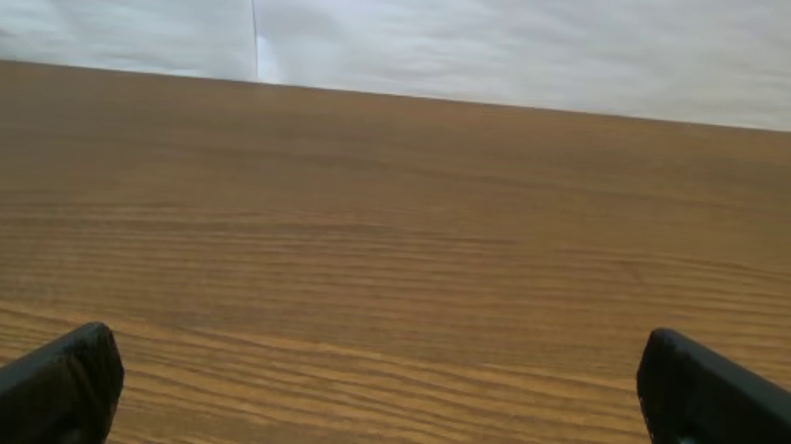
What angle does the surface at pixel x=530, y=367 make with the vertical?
90°.
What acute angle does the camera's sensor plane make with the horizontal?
53°.
